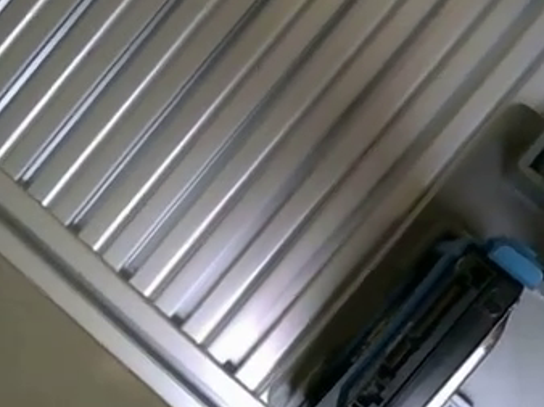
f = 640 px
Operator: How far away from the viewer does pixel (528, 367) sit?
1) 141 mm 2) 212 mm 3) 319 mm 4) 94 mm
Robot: 3
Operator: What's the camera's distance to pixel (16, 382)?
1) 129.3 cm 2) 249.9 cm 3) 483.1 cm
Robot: 1
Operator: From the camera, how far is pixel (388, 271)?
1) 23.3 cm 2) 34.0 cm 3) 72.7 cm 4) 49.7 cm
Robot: 2
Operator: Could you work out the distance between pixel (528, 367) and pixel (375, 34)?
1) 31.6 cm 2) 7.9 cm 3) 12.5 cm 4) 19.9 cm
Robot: 4
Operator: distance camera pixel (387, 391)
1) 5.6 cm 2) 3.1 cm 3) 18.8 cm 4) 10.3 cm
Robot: 3
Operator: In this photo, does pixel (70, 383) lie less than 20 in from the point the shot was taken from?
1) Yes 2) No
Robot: 2
